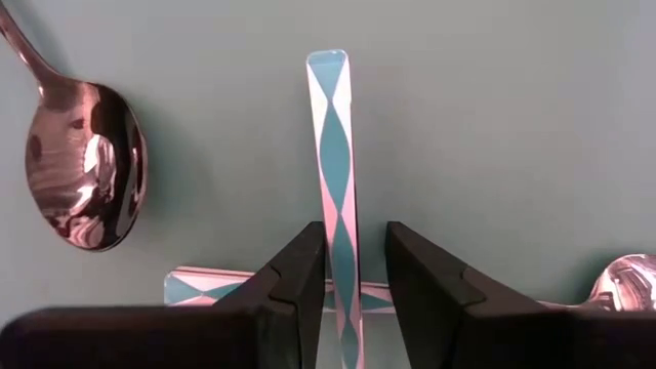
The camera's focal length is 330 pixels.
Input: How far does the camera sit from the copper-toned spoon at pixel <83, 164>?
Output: ~9.3 centimeters
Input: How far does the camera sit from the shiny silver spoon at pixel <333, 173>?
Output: ~9.0 centimeters
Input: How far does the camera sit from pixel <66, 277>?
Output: ~11.4 centimeters
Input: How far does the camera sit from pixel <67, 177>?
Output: ~9.4 centimeters
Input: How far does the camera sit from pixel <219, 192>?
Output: ~11.1 centimeters
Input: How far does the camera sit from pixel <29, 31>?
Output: ~10.9 centimeters
